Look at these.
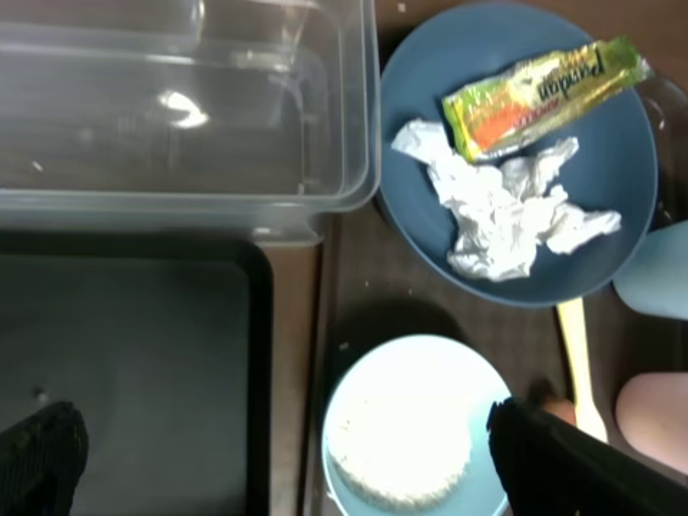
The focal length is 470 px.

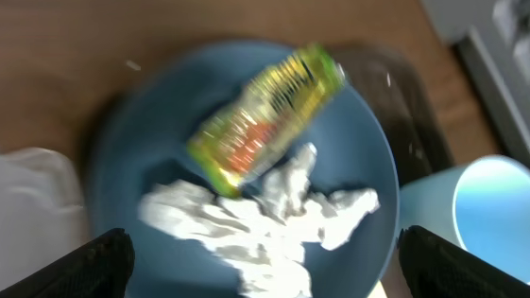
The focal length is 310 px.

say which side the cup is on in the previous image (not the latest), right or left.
right
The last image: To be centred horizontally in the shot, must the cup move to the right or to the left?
left
